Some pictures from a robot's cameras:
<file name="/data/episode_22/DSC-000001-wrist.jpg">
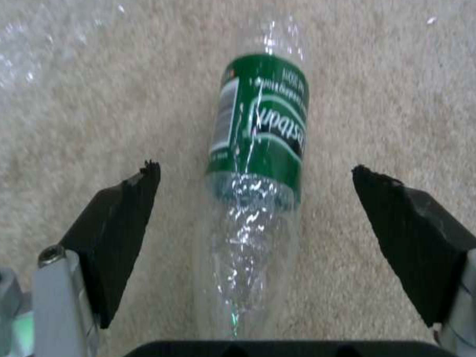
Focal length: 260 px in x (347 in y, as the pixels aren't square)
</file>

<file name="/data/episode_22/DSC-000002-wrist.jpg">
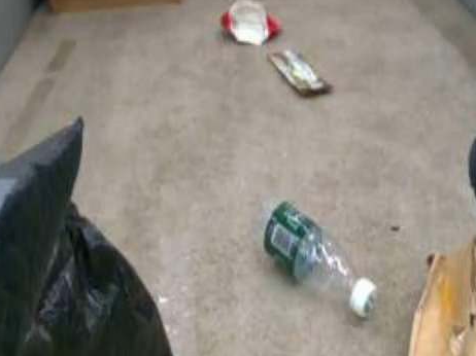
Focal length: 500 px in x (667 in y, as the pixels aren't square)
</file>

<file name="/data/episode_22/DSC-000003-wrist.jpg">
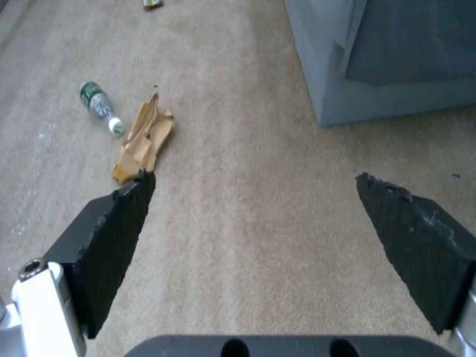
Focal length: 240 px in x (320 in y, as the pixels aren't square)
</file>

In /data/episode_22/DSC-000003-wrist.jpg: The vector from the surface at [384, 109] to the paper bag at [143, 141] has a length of 0.548m.
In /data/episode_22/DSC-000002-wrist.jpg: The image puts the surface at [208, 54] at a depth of 1.244m.
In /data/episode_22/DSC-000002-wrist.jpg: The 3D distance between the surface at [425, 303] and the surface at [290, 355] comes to 0.159m.
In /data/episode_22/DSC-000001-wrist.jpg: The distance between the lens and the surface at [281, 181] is 0.126m.
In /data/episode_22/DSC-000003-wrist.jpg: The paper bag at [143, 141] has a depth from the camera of 0.563m.
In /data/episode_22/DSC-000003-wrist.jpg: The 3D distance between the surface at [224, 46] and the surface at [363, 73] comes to 0.486m.
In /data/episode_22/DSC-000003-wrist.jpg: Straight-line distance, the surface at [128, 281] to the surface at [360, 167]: 0.500m.
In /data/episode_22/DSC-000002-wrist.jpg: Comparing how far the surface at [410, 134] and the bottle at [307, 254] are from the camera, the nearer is the bottle at [307, 254].
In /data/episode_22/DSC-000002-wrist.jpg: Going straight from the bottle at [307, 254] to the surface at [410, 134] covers 0.389m.
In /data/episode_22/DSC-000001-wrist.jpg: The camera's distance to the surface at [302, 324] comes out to 0.166m.
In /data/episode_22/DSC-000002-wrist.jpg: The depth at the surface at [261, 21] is 1.267m.
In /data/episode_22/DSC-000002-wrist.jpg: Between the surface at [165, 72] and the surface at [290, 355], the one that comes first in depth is the surface at [290, 355].
